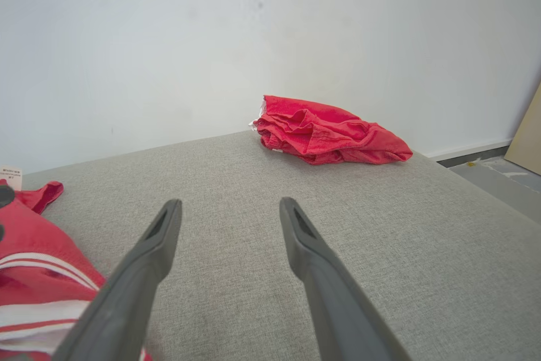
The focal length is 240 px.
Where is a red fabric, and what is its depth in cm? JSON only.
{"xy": [309, 129], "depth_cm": 28.0}
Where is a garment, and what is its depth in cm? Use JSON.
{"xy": [6, 302], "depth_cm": 15.6}
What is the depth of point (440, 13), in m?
0.55
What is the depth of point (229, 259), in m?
0.20
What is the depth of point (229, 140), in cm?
41.5
